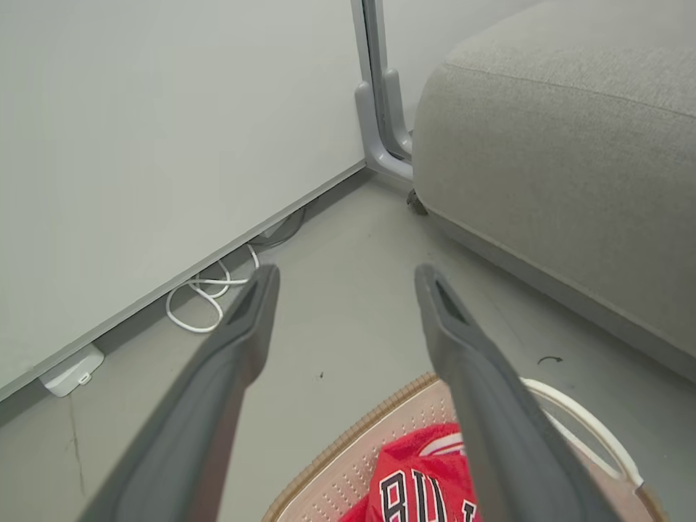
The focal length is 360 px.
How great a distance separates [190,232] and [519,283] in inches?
22.63

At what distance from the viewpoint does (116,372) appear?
63.1 centimetres

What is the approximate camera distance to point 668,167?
285 millimetres

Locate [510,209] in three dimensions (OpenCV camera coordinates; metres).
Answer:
(0.207, -0.065, 0.444)

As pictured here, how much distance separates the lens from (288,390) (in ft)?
1.789

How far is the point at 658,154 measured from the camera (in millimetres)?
289

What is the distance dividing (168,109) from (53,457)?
55.8 cm

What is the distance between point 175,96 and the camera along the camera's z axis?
1.675ft

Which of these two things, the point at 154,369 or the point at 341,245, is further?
the point at 341,245

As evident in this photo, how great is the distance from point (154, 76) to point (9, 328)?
42.8 centimetres

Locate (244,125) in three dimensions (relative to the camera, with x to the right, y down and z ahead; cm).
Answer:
(-17.4, -23.1, 59.7)

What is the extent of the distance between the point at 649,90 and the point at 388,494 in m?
0.433

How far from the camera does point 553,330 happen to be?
521 millimetres

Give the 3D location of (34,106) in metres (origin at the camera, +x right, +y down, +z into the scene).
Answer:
(-0.381, -0.187, 0.420)

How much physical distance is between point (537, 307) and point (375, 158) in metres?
0.463

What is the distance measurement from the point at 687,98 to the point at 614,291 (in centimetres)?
20.2

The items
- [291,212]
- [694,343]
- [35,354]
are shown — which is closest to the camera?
[694,343]

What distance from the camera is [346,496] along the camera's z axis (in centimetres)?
36.7

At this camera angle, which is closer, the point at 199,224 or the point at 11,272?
the point at 11,272

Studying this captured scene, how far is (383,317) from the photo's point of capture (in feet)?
1.975

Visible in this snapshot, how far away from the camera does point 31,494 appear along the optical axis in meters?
0.508

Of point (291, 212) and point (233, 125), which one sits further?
point (291, 212)

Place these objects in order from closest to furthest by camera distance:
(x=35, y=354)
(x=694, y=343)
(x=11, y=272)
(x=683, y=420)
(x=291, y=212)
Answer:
(x=694, y=343) < (x=683, y=420) < (x=11, y=272) < (x=35, y=354) < (x=291, y=212)
